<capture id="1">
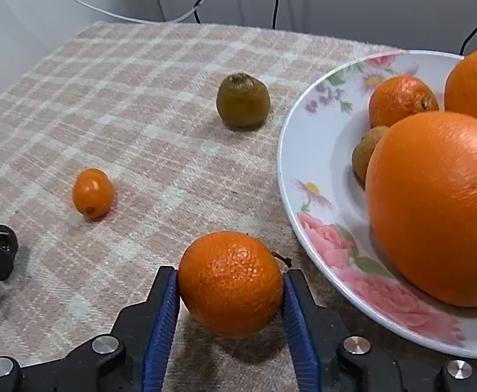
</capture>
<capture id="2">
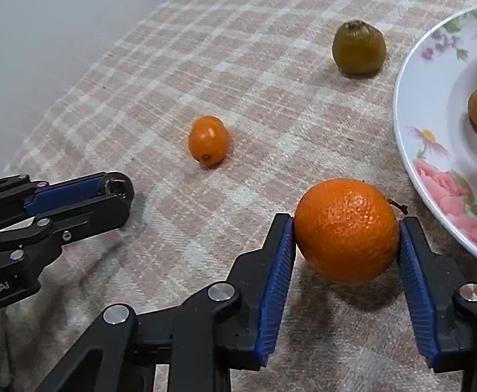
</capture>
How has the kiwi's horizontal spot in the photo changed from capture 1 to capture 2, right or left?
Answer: Right.
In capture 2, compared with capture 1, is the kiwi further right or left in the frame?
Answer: Right.
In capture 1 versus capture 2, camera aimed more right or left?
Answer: Right.
